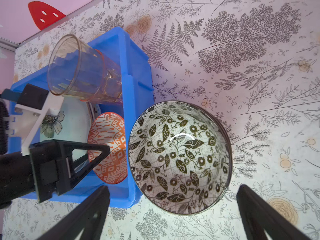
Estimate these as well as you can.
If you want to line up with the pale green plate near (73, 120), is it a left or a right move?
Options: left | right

left

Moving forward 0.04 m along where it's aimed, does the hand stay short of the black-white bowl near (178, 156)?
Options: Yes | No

Yes

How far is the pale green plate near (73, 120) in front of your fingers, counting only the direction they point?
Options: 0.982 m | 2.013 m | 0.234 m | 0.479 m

0.234 m

